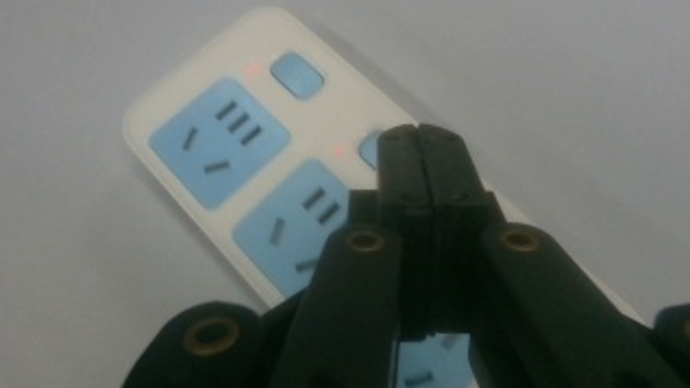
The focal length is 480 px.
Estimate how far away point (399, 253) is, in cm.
7.0
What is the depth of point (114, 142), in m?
0.18
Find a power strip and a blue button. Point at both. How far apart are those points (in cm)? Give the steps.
Power strip: at (253, 127), depth ≈ 15.2 cm
Blue button: at (294, 73), depth ≈ 16.0 cm
Offset across the image ≈ 2.2 cm
Depth offset = 16.0 - 15.2 = 0.8 cm
Total distance = √(offset across the image² + depth offset²) = √(2.2² + 0.8²) = 2.3 cm
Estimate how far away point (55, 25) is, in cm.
20.3
